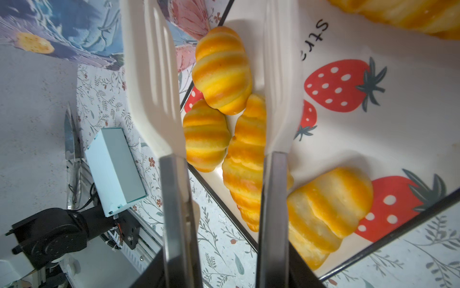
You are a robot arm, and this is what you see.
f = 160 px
Query: can u tell if the croissant located at (206, 132) is left or right of gripper
Result: From what I can see, left.
Query: How big is the gap between the gripper tips and the tray located at (398, 140), in m? No need to be exact.
Result: 0.17 m.
Query: distance camera the croissant located at (206, 132)
[m] No need to be exact.
Result: That's 0.19 m.
